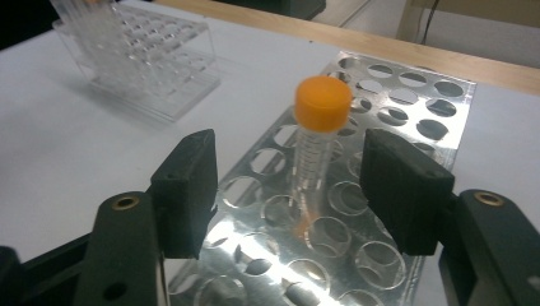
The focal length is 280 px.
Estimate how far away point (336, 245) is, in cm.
12.0
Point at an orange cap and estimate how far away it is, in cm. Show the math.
Pixel: (322, 92)
Opposite edges: (315, 131), (328, 76)
Apparent size = √((328 − 315)² + (131 − 76)²) = 57 px
True size ≈ 2.2 cm
Depth = focal length × true size ÷ apparent size = 280 × 2.2 ÷ 57 = 10.8 cm
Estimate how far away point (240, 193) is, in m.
0.14
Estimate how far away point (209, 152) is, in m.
0.10
